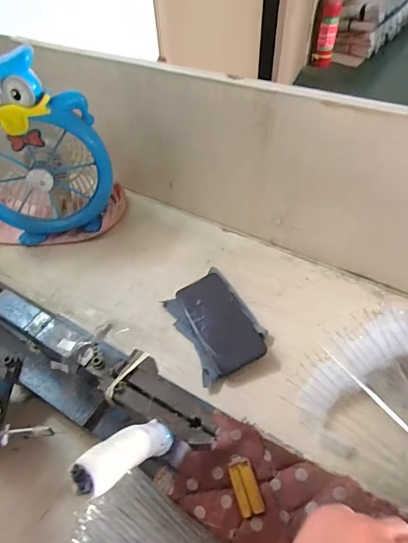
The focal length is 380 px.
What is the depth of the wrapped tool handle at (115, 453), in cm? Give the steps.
Edges: (75, 486), (167, 427)
True size: about 7.7 cm
Size in the image = sqrt((167 - 75)^2 + (486 - 427)^2) = 109 px
Distance = focal length * true size / size in the image = 380 * 7.7 / 109 = 26.8 cm
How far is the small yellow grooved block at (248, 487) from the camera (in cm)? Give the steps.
Edges: (235, 456), (254, 515)
True size: about 6.3 cm
Size in the image = sqrt((254 - 235)^2 + (515 - 456)^2) = 62 px
Distance = focal length * true size / size in the image = 380 * 6.3 / 62 = 38.6 cm
